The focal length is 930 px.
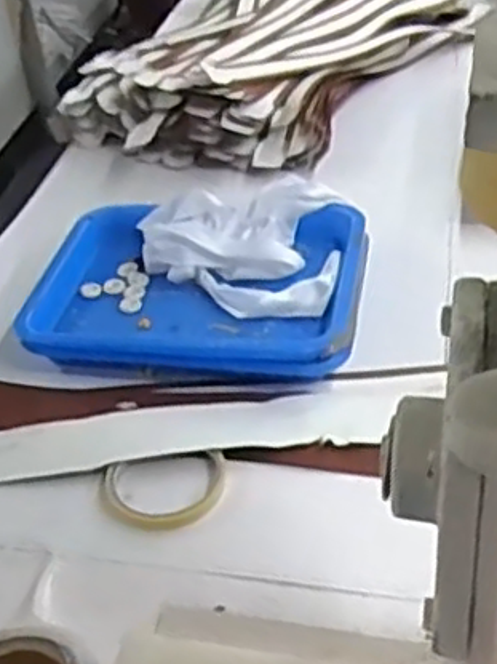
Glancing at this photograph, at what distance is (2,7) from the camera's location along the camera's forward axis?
2.19 m

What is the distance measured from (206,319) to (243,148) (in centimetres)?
29.0

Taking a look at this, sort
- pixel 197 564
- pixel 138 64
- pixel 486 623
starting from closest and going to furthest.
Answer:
pixel 486 623, pixel 197 564, pixel 138 64

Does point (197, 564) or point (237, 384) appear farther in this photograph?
point (237, 384)

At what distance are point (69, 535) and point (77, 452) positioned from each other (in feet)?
0.22

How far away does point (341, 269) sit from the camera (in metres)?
0.79

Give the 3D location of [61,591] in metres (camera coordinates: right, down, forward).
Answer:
(-0.119, 0.164, 0.595)

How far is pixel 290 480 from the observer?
2.183 ft

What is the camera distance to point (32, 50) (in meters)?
2.30

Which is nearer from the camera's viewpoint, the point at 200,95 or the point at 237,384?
the point at 237,384

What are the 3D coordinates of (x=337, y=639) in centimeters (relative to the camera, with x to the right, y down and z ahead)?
(5.4, 18.6, 57.8)

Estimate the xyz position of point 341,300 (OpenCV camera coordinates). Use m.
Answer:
(0.073, -0.026, 0.746)

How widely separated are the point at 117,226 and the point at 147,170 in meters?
0.14

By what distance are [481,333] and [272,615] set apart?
0.35 metres

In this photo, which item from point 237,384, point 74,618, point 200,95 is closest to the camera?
point 74,618

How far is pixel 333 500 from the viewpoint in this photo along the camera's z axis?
661 millimetres

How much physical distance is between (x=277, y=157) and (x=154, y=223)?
0.23 m

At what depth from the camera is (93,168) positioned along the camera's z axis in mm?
1014

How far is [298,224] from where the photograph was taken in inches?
33.50

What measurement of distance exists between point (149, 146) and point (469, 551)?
0.80 metres

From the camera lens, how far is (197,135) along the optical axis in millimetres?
1005

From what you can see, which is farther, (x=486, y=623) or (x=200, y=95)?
(x=200, y=95)

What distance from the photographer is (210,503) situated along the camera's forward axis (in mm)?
661
